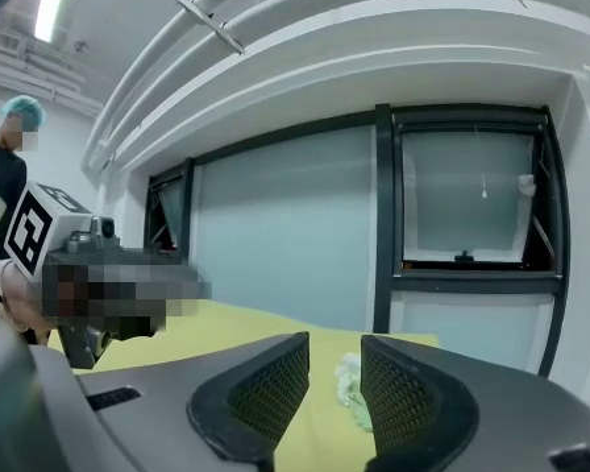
Checking: how far is the point at <368, 263> from the point at <357, 118>? I need it in cm.
Answer:
Just about 78.8 centimetres.
How far is the point at <166, 168> from where the picture was taken? I need it in cm.
Answer:
I'd estimate 183.5 centimetres.
Say the depth of the point at <368, 263>. I need it in cm.
Answer:
About 95.9 centimetres from the camera.
From where this photo was taken, how far away is the point at <461, 147>? I need it in cm.
Answer:
76.3 centimetres or so.
I want to know how far the point at <182, 145> is from the camera. I need it in cm.
Answer:
Looks like 141.1 centimetres.
How far does the point at <518, 211> lie from the point of view of this shot? I need it in cm.
Answer:
The camera is 65.8 centimetres from the point at <518, 211>.
depth of the point at <357, 118>
I need it in cm.
Answer:
Estimated at 94.5 centimetres.
Depth reading at the point at <335, 228>? I need it in cm.
Answer:
It's roughly 105.1 centimetres from the lens.
